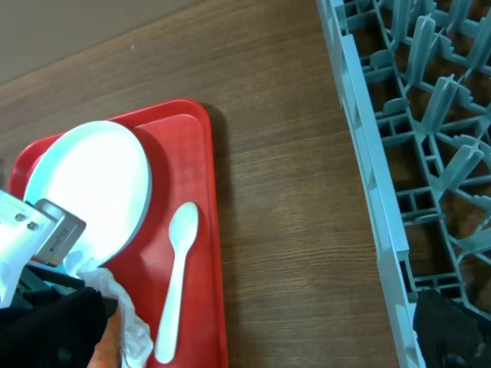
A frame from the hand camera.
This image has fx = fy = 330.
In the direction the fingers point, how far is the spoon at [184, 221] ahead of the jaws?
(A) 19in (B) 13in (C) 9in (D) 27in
C
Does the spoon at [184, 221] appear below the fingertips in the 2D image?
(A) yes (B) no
B
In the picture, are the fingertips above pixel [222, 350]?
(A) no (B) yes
B
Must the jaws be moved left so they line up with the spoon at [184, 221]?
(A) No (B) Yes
B
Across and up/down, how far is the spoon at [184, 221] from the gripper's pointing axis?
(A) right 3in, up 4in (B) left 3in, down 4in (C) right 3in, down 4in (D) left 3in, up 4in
B
